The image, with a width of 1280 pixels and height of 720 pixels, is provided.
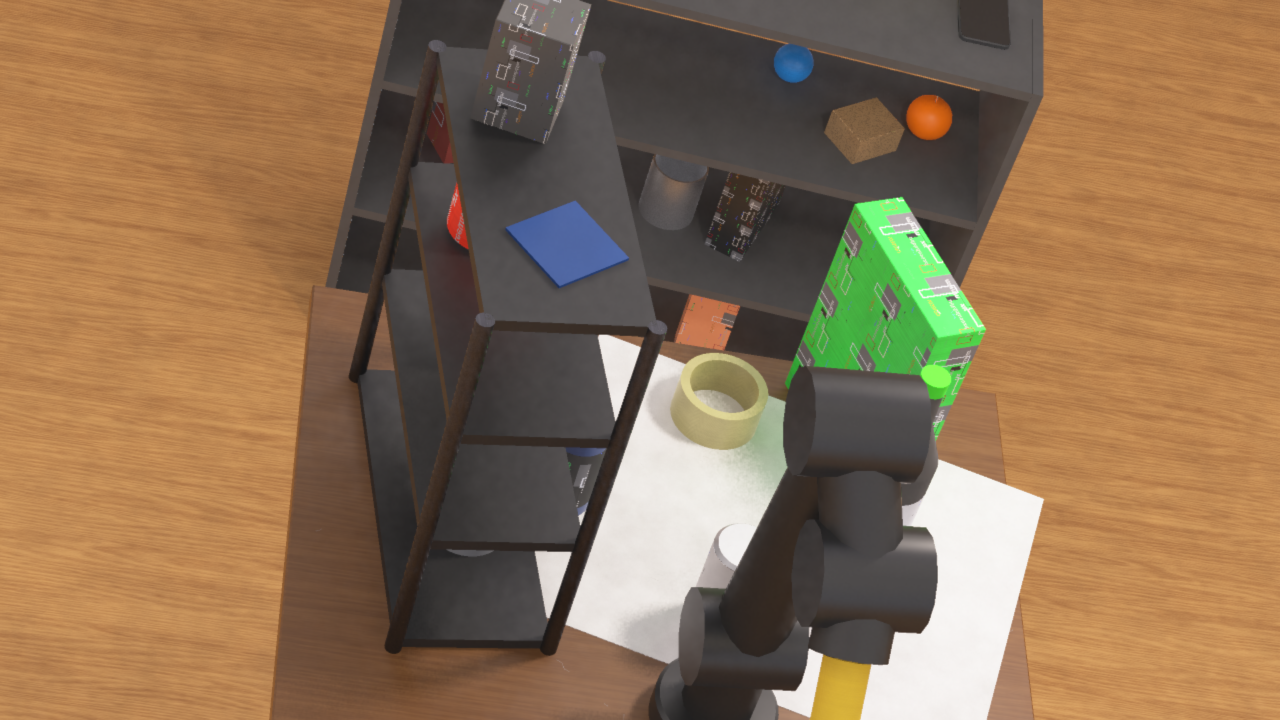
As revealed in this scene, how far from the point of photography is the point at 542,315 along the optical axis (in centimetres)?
268.6

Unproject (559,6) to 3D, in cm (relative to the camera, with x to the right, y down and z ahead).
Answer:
(-7.3, -32.0, 278.6)

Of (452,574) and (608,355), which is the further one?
(608,355)

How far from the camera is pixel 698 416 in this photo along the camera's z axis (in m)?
3.247

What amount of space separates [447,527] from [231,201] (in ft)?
6.291

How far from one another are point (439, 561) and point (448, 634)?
0.300ft

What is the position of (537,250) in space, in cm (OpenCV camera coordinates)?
(-9.1, -9.7, 273.5)

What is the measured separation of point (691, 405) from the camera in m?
3.247

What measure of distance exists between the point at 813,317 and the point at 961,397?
23.3cm

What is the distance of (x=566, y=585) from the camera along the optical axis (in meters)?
2.954

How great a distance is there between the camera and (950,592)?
3.210 metres

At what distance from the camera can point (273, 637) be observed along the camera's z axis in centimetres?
416.4

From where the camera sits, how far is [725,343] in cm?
462.9

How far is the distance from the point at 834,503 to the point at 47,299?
84.06 inches

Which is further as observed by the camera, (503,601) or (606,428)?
(503,601)

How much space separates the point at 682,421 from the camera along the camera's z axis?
3.269 metres

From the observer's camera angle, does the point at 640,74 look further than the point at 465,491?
Yes

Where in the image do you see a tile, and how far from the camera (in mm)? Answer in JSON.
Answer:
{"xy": [567, 244], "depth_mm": 2750}
